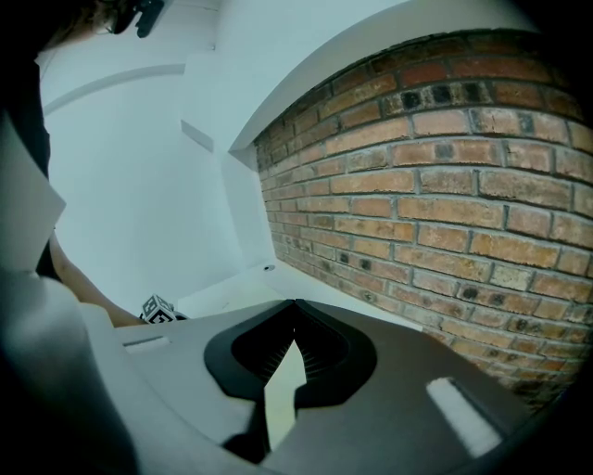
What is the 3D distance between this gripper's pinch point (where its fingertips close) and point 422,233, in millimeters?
331

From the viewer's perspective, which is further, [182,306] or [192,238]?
[192,238]

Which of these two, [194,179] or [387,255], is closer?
[387,255]

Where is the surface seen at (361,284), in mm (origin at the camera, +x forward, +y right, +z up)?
(430, 217, -171)

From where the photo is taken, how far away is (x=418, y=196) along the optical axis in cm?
24.2

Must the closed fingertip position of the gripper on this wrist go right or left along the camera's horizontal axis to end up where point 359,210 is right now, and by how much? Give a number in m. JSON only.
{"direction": "right", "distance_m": 0.182}

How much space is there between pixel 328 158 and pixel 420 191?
26.7 cm

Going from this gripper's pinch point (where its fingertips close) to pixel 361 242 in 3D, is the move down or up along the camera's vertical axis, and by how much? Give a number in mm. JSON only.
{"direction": "up", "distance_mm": 26}

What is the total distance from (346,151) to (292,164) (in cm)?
24.3

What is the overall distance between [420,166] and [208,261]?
98.9 centimetres

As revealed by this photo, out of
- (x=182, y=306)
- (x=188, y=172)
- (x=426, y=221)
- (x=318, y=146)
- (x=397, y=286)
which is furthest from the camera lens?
(x=188, y=172)

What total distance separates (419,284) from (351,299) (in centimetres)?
24.5

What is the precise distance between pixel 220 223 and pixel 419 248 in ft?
2.932

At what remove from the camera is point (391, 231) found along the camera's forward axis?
1.030 feet

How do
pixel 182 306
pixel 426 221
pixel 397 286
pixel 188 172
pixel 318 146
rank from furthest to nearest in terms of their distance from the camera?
pixel 188 172 > pixel 182 306 > pixel 318 146 > pixel 397 286 > pixel 426 221

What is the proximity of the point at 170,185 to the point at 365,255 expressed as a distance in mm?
962

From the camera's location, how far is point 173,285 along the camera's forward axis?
632mm

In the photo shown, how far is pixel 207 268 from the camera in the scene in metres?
0.740

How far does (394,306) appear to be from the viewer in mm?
350

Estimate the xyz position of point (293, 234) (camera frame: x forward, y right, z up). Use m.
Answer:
(0.658, -0.019, -0.003)

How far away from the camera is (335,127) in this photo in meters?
0.332

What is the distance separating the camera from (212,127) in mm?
529

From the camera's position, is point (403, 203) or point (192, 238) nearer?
point (403, 203)

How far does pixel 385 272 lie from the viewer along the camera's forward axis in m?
0.352

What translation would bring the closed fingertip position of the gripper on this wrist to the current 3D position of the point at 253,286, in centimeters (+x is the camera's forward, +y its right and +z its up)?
(52.5, -20.4, -20.0)

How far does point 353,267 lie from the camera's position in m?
0.441

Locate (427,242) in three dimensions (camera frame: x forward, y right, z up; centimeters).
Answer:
(24.9, 29.6, -2.1)
